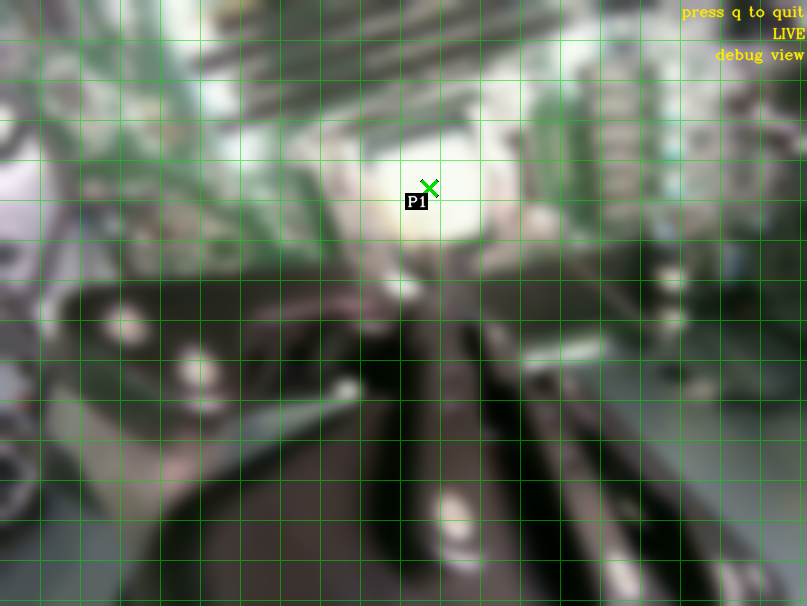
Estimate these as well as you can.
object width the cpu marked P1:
1.7 inches
